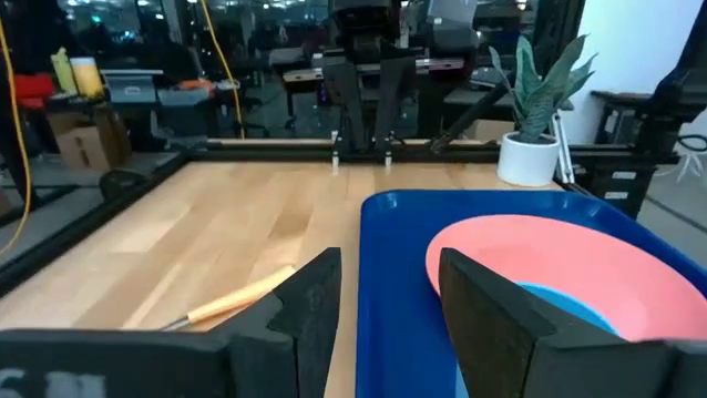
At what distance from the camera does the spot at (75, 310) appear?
344 mm
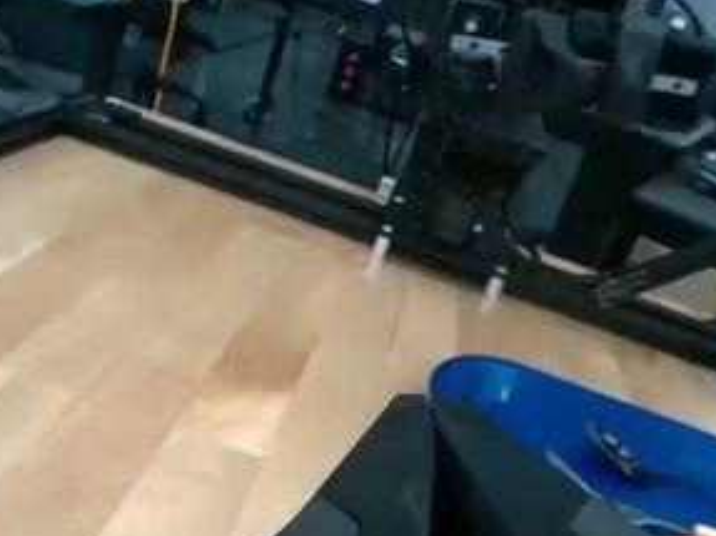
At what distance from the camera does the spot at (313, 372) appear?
492 mm
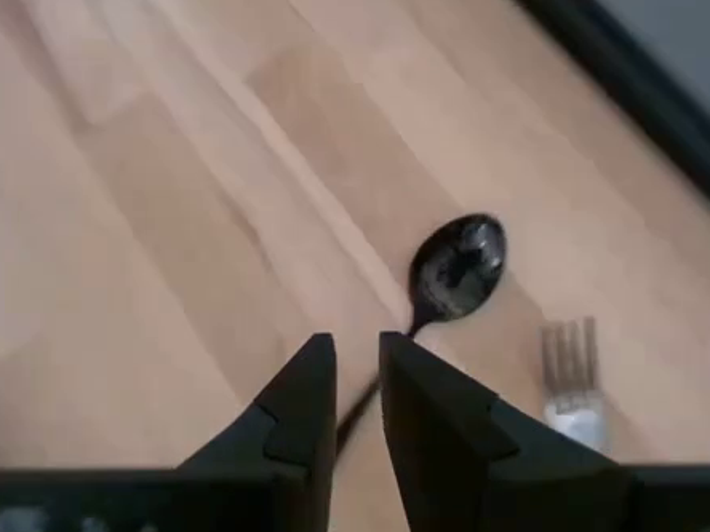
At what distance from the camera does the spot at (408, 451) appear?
85 mm
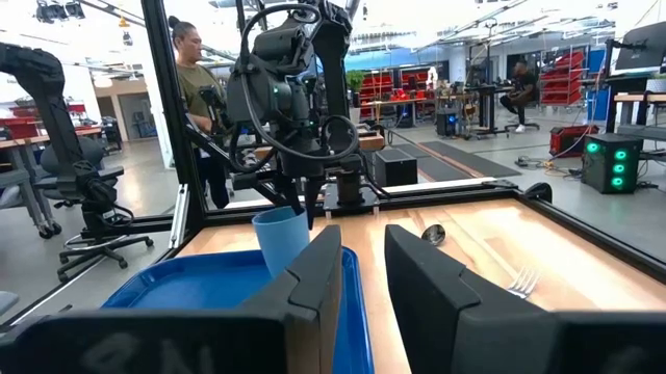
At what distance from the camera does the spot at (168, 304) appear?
478 mm
